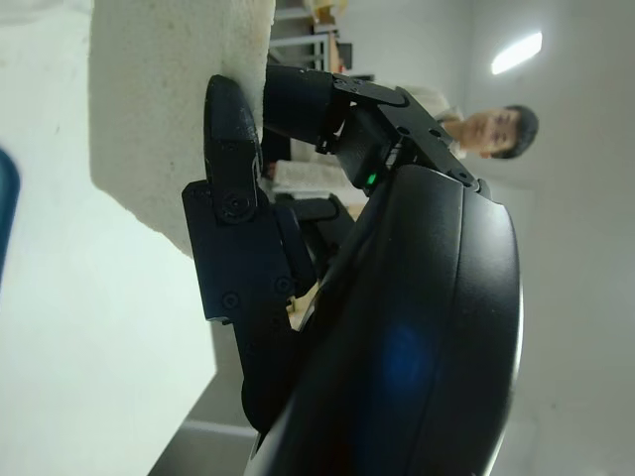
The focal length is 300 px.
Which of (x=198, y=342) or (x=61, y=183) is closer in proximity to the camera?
(x=61, y=183)

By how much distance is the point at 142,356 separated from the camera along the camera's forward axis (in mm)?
474

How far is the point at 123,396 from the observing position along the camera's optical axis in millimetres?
439

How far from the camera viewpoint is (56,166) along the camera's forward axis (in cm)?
33.2

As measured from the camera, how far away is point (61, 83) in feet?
1.098

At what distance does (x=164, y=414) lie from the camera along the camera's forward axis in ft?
1.737

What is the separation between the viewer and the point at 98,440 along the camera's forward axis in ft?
1.298

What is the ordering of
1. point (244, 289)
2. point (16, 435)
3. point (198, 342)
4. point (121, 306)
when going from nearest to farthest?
point (244, 289) < point (16, 435) < point (121, 306) < point (198, 342)

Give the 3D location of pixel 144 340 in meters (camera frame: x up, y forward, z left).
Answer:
(-0.173, 0.478, 0.261)

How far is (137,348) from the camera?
18.23 inches

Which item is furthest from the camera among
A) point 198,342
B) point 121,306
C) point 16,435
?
point 198,342

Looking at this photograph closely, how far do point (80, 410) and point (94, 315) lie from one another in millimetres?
117

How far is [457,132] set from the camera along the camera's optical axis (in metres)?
1.212

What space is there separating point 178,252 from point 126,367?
0.203 m

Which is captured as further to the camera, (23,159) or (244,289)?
(23,159)

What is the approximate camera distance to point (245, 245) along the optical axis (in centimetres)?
7.7

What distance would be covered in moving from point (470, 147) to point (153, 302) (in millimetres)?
1243

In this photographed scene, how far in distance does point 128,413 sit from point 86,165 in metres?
0.367

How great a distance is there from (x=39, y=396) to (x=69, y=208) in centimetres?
21.2

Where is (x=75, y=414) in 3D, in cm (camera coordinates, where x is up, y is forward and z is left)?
(-22.6, 36.3, 28.8)

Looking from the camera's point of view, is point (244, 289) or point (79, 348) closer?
point (244, 289)

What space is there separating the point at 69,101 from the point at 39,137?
62 mm

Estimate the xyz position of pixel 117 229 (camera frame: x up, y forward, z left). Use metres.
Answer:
(0.005, 0.420, 0.268)
